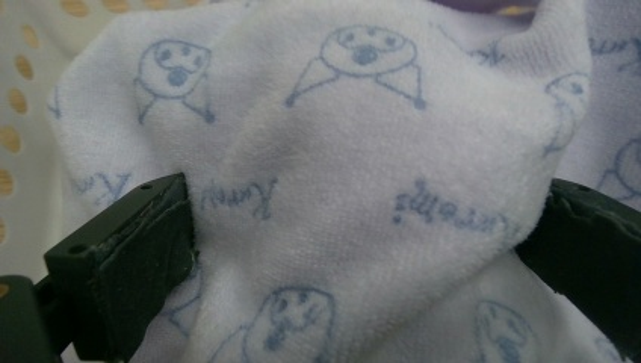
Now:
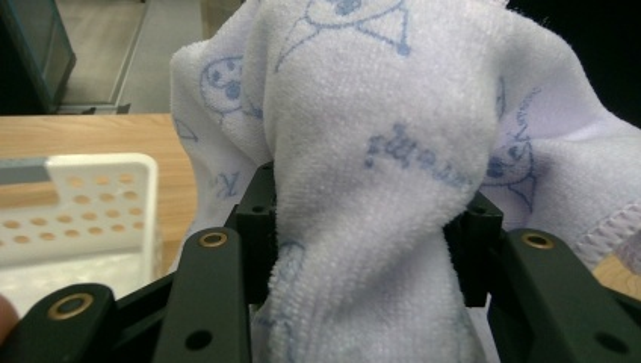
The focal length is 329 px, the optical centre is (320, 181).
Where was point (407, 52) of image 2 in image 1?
moved
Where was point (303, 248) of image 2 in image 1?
moved
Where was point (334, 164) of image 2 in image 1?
moved
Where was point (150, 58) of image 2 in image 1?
out of view
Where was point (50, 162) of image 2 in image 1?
out of view
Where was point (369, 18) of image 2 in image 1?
moved
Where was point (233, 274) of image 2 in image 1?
on the gripper
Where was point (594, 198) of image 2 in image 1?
out of view
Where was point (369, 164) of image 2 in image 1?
moved
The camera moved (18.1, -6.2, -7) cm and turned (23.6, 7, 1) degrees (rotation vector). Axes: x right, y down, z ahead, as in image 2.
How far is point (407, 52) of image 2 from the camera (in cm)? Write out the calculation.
Same point in image 1: it moved, so can't triangulate
Depth by eye ≈ 7.0 cm
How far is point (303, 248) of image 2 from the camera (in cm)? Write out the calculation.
Same point in image 1: it moved, so can't triangulate
Depth by eye ≈ 7.1 cm
